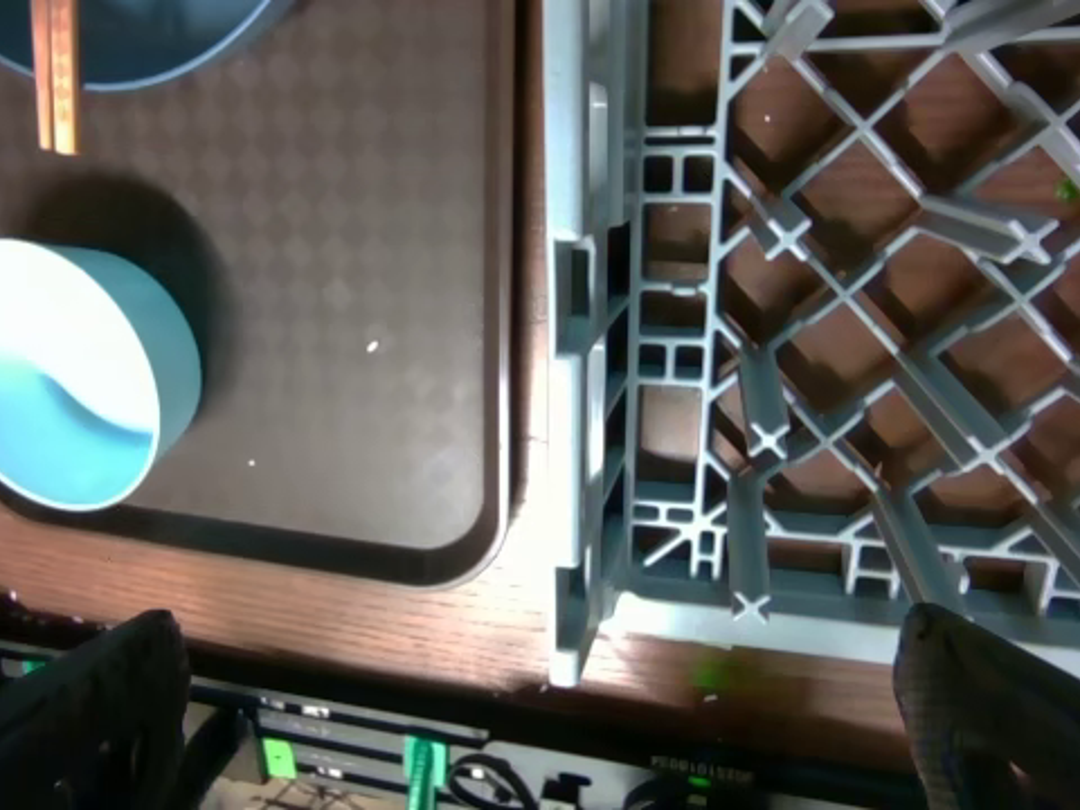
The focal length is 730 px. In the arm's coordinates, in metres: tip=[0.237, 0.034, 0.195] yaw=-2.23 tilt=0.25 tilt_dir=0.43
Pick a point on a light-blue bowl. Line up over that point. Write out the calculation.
Light-blue bowl: pixel (149, 37)
Spot straight below the gripper: (640, 342)
Gap right in the image ≈ -0.196 m
Gap up in the image ≈ 0.110 m
Image right, in the arm's axes = (cos(yaw), sin(yaw)) = (cos(-2.23), sin(-2.23)) = (-0.612, -0.790)
Image up, in the arm's axes = (-sin(yaw), cos(yaw)) = (0.790, -0.612)
Move = gap right · image right + gap up · image up = -0.196 · (-0.612, -0.790) + 0.110 · (0.790, -0.612) = (0.207, 0.088) m
New position = tip + move = (0.237, 0.034) + (0.207, 0.088) = (0.444, 0.122) m
Distance to move = √(0.207² + 0.088²) = 0.225 m
Lined up already (within 0.02 m)? 0.225 ≥ 0.02, so no
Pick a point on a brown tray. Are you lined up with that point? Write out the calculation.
Brown tray: pixel (289, 178)
Spot straight below the gripper: (640, 342)
Gap right in the image ≈ -0.148 m
Gap up in the image ≈ 0.056 m
Image right, in the arm's axes = (cos(yaw), sin(yaw)) = (cos(-2.23), sin(-2.23)) = (-0.612, -0.790)
Image up, in the arm's axes = (-sin(yaw), cos(yaw)) = (0.790, -0.612)
Move = gap right · image right + gap up · image up = -0.148 · (-0.612, -0.790) + 0.056 · (0.790, -0.612) = (0.135, 0.083) m
New position = tip + move = (0.237, 0.034) + (0.135, 0.083) = (0.372, 0.117) m
Distance to move = √(0.135² + 0.083²) = 0.158 m
Lined up (within 0.02 m)? 0.158 ≥ 0.02, so no
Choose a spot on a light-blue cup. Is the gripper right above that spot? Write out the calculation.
Light-blue cup: pixel (59, 345)
Spot straight below the gripper: (640, 342)
Gap right in the image ≈ -0.277 m
Gap up in the image ≈ -0.021 m
Image right, in the arm's axes = (cos(yaw), sin(yaw)) = (cos(-2.23), sin(-2.23)) = (-0.612, -0.790)
Image up, in the arm's axes = (-sin(yaw), cos(yaw)) = (0.790, -0.612)
Move = gap right · image right + gap up · image up = -0.277 · (-0.612, -0.790) + (-0.021) · (0.790, -0.612) = (0.153, 0.232) m
New position = tip + move = (0.237, 0.034) + (0.153, 0.232) = (0.390, 0.266) m
Distance to move = √(0.153² + 0.232²) = 0.278 m
Lined up (within 0.02 m)? 0.278 ≥ 0.02, so no
